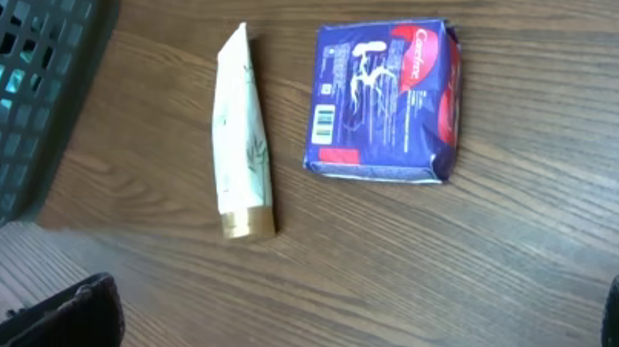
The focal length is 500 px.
- the white barcode at <324, 112> distance from lens: 0.42 m
- estimated depth of the purple pack: 0.40 m
